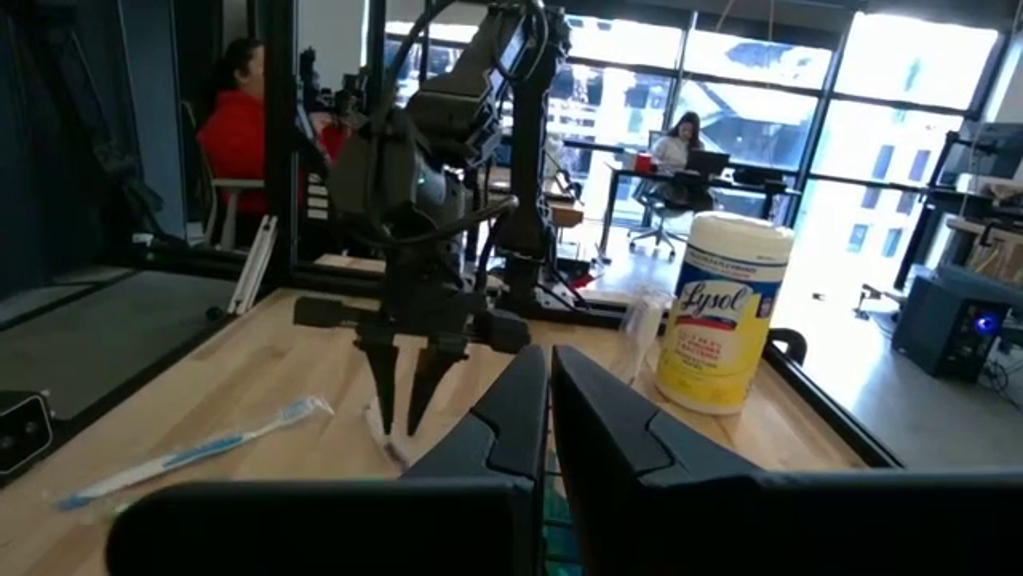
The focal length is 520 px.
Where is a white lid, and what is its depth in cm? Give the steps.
Pixel: (729, 234)
Edges: (693, 227), (790, 247)
Size in pixels = sqrt((790 - 693)^2 + (247 - 227)^2) = 99 px
Actual size ≈ 9.6 cm
Depth = focal length * actual size / size in pixels = 520 * 9.6 / 99 = 50.4 cm
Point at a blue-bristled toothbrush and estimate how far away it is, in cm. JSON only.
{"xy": [299, 410], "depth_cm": 48.3}
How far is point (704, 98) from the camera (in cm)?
377.2
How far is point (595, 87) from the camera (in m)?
3.804
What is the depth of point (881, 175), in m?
3.821
